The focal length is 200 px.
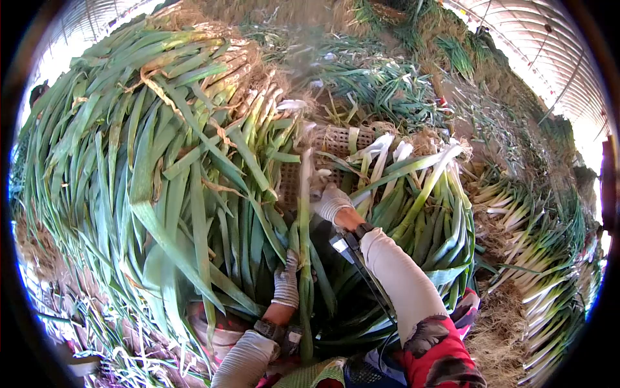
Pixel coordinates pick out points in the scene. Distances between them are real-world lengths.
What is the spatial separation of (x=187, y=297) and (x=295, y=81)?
1375mm

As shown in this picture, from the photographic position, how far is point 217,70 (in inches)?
11.08

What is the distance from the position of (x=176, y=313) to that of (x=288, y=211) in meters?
0.423

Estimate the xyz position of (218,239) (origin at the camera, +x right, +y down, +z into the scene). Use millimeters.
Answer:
(-197, 112, 373)

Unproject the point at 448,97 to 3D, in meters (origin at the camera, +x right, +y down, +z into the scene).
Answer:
(1.289, -0.844, 1.437)

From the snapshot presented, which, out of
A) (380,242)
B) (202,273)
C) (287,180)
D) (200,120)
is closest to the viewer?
(202,273)

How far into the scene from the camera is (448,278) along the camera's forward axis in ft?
1.116

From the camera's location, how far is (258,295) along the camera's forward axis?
411 millimetres

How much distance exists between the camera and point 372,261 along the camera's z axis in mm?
355

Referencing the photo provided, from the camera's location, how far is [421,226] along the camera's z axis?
19.24 inches

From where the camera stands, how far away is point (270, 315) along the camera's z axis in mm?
326

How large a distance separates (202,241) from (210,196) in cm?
10.6

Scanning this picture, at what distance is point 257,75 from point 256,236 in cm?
56.0

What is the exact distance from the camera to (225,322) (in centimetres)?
29.3

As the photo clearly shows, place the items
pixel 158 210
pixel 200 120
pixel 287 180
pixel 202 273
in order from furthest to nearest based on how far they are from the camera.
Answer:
1. pixel 287 180
2. pixel 200 120
3. pixel 202 273
4. pixel 158 210

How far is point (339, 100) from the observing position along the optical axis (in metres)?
1.193

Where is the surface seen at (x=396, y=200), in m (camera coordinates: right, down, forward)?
(0.242, 0.041, 0.543)

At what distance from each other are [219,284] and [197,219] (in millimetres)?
129

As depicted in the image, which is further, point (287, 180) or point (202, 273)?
point (287, 180)

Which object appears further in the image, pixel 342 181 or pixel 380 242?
pixel 342 181

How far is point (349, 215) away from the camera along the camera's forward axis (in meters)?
0.413

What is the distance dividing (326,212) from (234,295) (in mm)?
267
